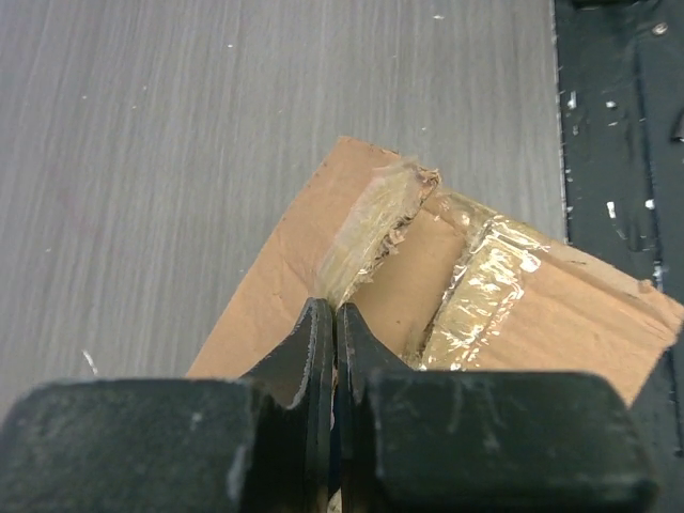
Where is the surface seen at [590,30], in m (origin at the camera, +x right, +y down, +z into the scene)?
(0.207, -0.191, 0.346)

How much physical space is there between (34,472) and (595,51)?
0.430 metres

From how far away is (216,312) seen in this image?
336mm

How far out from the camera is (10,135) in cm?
41.0

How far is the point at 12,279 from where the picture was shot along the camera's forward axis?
14.59 inches

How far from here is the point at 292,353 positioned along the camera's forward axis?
0.095 metres

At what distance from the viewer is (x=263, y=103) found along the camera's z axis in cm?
37.7

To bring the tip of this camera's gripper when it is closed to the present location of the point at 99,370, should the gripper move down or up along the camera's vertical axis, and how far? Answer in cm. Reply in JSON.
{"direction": "down", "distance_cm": 7.3}

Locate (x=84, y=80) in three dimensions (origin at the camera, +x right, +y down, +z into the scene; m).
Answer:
(-0.257, -0.177, 0.413)

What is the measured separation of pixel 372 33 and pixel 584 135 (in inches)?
7.92

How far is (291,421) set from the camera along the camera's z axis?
0.046 m

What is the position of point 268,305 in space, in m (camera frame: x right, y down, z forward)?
(-0.033, 0.020, 0.186)

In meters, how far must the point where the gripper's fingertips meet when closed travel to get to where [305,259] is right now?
0.038

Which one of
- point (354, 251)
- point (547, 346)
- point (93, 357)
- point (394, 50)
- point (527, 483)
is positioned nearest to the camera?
point (527, 483)

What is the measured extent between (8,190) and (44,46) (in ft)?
0.526

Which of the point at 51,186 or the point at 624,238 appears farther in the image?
the point at 51,186

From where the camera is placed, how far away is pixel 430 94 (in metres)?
0.355

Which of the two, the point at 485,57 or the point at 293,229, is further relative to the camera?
the point at 485,57

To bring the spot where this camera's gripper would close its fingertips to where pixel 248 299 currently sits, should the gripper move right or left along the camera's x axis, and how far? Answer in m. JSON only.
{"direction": "left", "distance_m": 0.040}

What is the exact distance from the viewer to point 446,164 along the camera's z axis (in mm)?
338

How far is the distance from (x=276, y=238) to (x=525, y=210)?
0.705 ft

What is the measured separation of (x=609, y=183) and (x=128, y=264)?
0.393 metres

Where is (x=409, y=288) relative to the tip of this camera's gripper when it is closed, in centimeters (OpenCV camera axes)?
(3.3, -0.5, 3.4)

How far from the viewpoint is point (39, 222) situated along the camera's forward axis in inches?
14.99

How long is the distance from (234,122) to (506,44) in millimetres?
246

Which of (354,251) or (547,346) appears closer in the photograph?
(354,251)

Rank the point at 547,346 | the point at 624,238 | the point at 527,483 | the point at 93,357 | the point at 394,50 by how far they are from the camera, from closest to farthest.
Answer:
the point at 527,483
the point at 547,346
the point at 624,238
the point at 93,357
the point at 394,50
